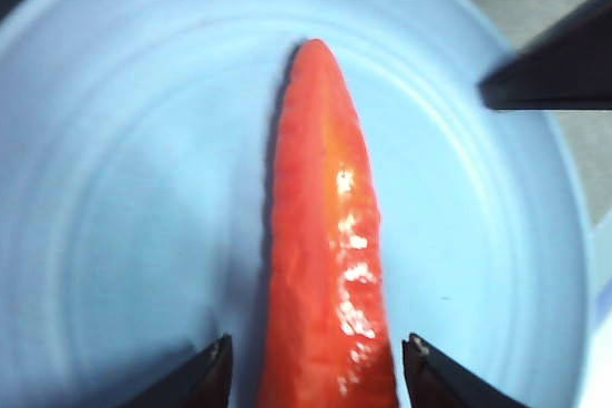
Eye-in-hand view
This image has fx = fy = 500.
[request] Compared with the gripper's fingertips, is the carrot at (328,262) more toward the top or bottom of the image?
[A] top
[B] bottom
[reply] A
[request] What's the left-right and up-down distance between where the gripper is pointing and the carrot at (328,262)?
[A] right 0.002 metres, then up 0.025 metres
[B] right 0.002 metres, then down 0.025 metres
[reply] A
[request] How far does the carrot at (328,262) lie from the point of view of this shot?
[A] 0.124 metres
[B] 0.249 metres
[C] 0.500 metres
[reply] A
